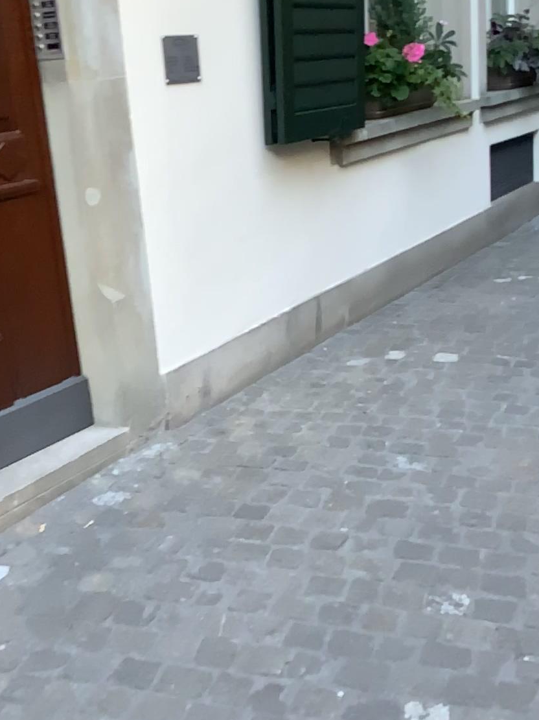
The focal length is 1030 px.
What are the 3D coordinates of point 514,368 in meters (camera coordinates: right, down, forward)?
(0.94, 0.03, 4.00)

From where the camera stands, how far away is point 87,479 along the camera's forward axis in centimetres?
312

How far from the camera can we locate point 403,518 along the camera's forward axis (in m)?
2.82

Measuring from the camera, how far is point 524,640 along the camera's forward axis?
2.24 meters

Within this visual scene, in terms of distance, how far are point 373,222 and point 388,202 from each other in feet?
0.61

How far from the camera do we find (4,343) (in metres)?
3.08

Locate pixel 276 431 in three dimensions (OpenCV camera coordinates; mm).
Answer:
(23, 239, 3458)

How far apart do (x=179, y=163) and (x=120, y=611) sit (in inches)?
64.5

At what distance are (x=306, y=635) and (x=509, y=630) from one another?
0.45 m

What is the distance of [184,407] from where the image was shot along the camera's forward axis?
11.8ft

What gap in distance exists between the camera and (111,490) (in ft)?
10.0

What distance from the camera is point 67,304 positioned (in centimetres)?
322

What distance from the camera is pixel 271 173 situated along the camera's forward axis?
404 centimetres

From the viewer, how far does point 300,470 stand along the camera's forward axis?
10.3ft

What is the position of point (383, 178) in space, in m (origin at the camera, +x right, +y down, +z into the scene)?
(0.54, -0.86, 4.92)
